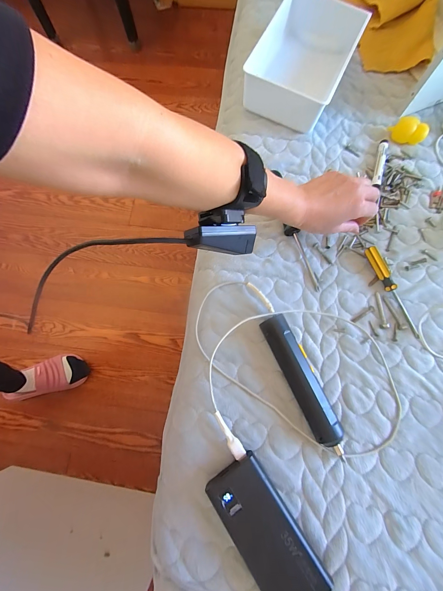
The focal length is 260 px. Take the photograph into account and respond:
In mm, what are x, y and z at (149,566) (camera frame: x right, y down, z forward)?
(-134, 501, 476)

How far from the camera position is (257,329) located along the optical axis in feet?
1.142

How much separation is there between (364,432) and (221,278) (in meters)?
0.272

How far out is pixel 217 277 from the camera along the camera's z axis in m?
0.384

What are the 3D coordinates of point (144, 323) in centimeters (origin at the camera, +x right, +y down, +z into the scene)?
(-24.5, 8.9, 81.6)

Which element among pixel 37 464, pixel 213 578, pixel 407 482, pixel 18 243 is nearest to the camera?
pixel 213 578

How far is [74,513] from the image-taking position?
56.8 centimetres

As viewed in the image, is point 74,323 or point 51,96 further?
point 74,323

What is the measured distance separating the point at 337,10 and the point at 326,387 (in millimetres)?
628

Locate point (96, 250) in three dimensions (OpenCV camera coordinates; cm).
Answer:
(-41.4, -14.9, 85.2)

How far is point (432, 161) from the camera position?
0.442 meters

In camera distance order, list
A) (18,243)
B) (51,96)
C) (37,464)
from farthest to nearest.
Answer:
(18,243) > (37,464) > (51,96)

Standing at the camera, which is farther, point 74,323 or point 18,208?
point 18,208

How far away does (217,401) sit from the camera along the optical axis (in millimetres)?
329

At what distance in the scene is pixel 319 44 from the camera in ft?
1.580

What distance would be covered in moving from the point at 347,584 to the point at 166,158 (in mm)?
442

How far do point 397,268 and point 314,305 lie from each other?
14.5cm

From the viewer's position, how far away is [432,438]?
321 mm

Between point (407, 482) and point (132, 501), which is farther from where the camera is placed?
point (132, 501)

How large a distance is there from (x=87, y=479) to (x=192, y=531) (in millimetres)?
595

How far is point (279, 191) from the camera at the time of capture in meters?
0.262

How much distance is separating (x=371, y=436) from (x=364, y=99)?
1.848ft

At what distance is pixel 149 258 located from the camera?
33.73 inches
